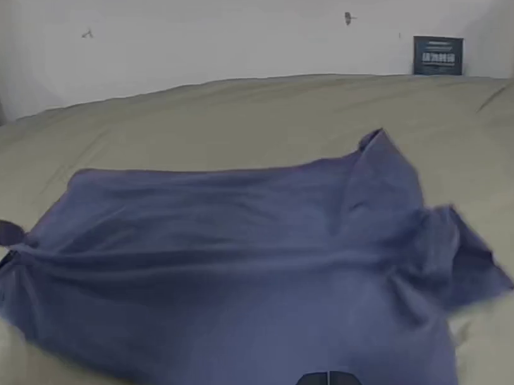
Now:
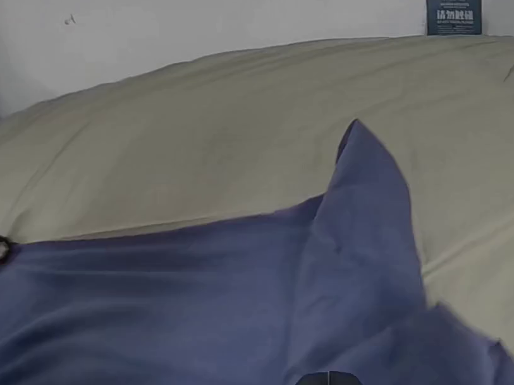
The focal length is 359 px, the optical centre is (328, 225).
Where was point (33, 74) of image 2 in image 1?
[45, 82]
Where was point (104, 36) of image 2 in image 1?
[119, 54]
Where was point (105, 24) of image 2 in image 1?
[121, 43]
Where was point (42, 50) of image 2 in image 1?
[56, 60]
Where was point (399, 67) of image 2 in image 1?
[389, 99]
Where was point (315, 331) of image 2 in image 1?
[336, 266]
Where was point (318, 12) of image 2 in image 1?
[317, 49]
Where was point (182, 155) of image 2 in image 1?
[209, 155]
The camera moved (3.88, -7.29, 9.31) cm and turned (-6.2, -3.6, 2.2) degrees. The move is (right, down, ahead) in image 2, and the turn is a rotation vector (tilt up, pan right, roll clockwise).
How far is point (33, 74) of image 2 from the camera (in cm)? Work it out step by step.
Same point in image 1: (45, 82)
Lens distortion: too large to triangulate
Estimated depth ≈ 104.1 cm
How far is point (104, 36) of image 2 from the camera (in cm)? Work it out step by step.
Same point in image 1: (119, 54)
Lens distortion: too large to triangulate
Estimated depth ≈ 97.9 cm
